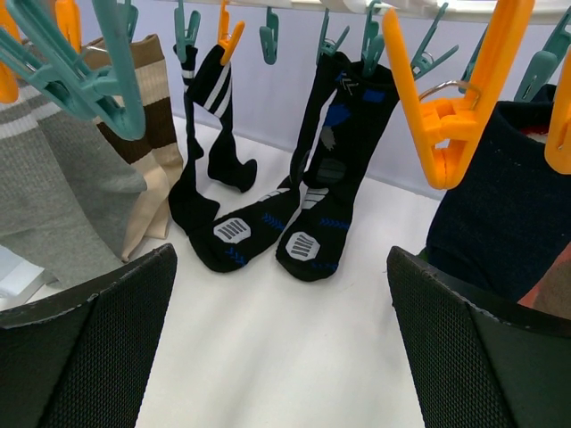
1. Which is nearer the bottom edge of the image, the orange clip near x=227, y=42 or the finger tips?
The finger tips
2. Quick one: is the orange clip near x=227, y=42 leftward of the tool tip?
Yes
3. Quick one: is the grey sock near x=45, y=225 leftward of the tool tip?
Yes
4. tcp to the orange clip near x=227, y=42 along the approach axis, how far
Approx. 13.5 inches
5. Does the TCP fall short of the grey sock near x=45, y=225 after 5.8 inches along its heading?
No
